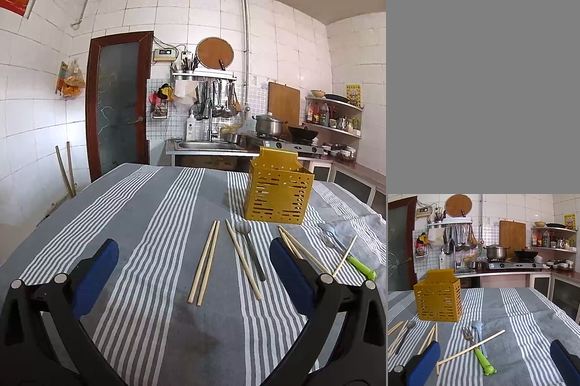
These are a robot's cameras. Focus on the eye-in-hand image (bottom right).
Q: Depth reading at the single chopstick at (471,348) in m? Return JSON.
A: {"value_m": 0.29}
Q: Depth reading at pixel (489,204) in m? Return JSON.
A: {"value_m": 1.65}
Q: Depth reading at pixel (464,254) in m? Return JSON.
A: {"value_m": 1.73}
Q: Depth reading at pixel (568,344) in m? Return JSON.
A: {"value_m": 0.27}
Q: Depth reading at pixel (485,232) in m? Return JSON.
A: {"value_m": 1.75}
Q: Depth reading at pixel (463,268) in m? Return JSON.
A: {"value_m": 1.67}
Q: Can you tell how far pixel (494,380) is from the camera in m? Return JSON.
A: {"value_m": 0.21}
